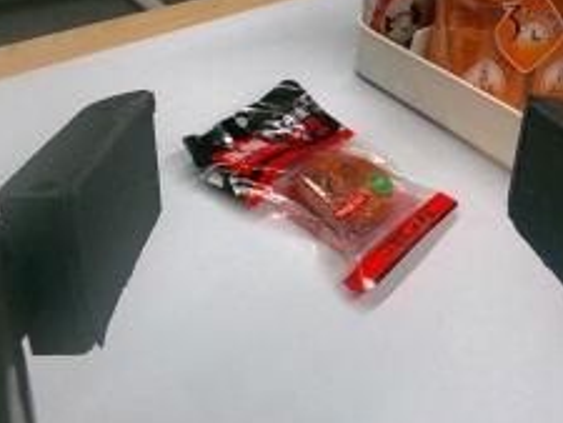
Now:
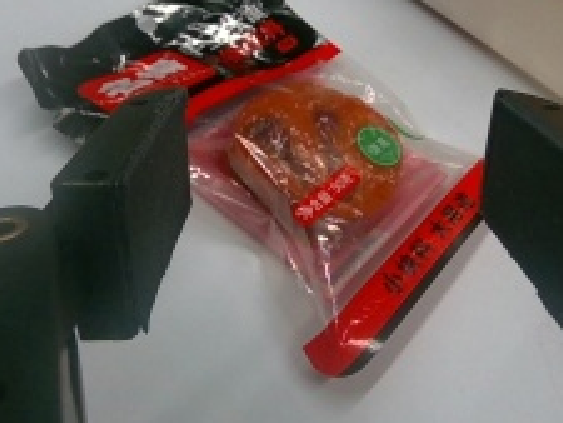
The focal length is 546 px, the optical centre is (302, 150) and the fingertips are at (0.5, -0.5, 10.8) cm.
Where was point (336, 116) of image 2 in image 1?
[354, 168]
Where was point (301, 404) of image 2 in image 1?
[343, 309]
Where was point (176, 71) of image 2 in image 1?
[262, 147]
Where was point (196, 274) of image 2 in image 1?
[283, 251]
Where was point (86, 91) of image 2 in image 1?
[217, 158]
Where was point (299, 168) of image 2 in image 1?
[335, 194]
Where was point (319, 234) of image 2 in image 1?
[349, 227]
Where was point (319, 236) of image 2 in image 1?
[349, 229]
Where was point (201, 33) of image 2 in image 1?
[273, 126]
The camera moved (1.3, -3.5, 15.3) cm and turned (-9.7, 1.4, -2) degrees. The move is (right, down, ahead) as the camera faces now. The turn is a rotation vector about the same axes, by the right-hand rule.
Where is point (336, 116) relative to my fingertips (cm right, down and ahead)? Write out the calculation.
In image 1: (354, 168)
Lens distortion: small
With the camera's turn undone = (354, 168) rotated by (9.7, -1.4, 2) degrees = (342, 77)
Parallax in y = 77 - 116 = -39 px
Pixels from centre = 77 - 150 = -73 px
Depth = (focal length * move down - pixels from centre * move ahead) / parallax = (546 * (-3.5) - (-73) * 15.3) / (-39) = (-1911 - (-1116.9)) / (-39) = -794.1 / (-39) = 20.4 cm
Right of the camera = (x - centre x) * depth / focal length = (336 - 302) * 20.4 / 546 = 1.3 cm
Down from the camera = (y - centre y) * depth / focal length = (116 - 150) * 20.4 / 546 = -1.3 cm
Offset = (right, down, depth) - fingertips = (1.3, -1.3, 20.4) - (0.5, -0.5, 10.8) = (0.8, -0.8, 9.6) cm
Between the fingers? no
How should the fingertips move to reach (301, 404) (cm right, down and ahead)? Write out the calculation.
In image 1: (343, 309)
Lens distortion: small
With the camera's turn undone = (343, 309) rotated by (9.7, -1.4, 2) degrees = (325, 213)
Parallax in y = 213 - 404 = -191 px
Pixels from centre = 213 - 150 = 63 px
Depth = (focal length * move down - pixels from centre * move ahead) / parallax = (546 * (-3.5) - 63 * 15.3) / (-191) = (-1911 - 963.9) / (-191) = -2874.9 / (-191) = 15.1 cm
Right of the camera = (x - centre x) * depth / focal length = (301 - 302) * 15.1 / 546 = 0.0 cm
Down from the camera = (y - centre y) * depth / focal length = (404 - 150) * 15.1 / 546 = 7.0 cm
Offset = (right, down, depth) - fingertips = (0.0, 7.0, 15.1) - (0.5, -0.5, 10.8) = (-0.5, 7.5, 4.3) cm
Between the fingers? no
